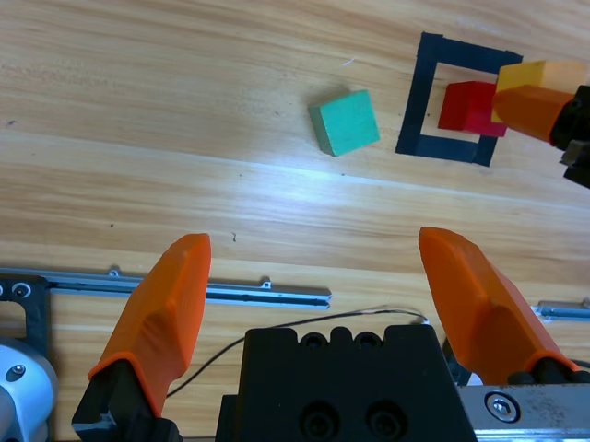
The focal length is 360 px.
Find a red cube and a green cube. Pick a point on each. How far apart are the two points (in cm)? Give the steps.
Red cube: pixel (467, 105), depth ≈ 28.8 cm
Green cube: pixel (346, 122), depth ≈ 27.7 cm
Offset across the image ≈ 10.1 cm
Depth offset = 28.8 - 27.7 = 1.1 cm
Distance = sqrt(offset across the image^2 + depth offset^2) = sqrt(10.1^2 + 1.1^2) = 10.2 cm
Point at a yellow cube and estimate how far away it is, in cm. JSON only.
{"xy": [543, 75], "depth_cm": 24.3}
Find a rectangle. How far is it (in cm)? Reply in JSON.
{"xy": [415, 102], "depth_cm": 32.3}
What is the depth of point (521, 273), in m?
0.401
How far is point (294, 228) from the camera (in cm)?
33.9
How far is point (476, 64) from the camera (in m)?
0.322
